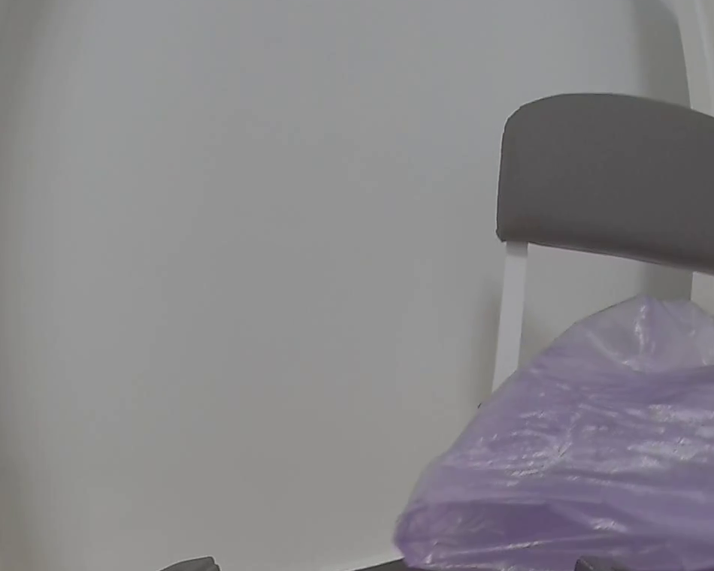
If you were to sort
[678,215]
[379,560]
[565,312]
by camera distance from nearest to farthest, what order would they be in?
[678,215], [379,560], [565,312]

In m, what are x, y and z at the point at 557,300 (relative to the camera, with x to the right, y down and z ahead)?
(0.377, 0.018, 0.686)

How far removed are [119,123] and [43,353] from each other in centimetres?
28.5

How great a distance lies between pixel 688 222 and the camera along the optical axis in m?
0.347

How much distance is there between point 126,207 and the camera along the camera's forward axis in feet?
1.445

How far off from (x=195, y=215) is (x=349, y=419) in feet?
1.119

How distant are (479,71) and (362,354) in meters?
0.525

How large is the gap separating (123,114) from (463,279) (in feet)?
1.730

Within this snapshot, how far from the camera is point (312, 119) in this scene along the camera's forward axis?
0.531 metres

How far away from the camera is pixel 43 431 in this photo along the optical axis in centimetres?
38.3

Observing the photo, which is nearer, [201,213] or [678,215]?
[678,215]

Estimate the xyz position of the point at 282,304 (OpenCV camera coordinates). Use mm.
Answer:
(-96, 23, 509)

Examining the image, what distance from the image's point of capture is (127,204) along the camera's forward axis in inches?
17.36

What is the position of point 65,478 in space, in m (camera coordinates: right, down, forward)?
(-0.373, 0.219, 0.386)

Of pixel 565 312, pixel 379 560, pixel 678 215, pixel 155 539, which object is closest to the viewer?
pixel 678 215

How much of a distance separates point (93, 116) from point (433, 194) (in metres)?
0.472

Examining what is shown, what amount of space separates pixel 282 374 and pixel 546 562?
1.466 ft

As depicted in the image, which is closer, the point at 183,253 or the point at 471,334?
the point at 183,253

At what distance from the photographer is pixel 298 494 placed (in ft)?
1.641

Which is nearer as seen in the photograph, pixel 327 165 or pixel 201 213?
pixel 201 213

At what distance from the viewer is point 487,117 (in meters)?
0.643

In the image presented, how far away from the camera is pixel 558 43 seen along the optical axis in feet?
2.386

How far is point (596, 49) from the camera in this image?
2.560 ft
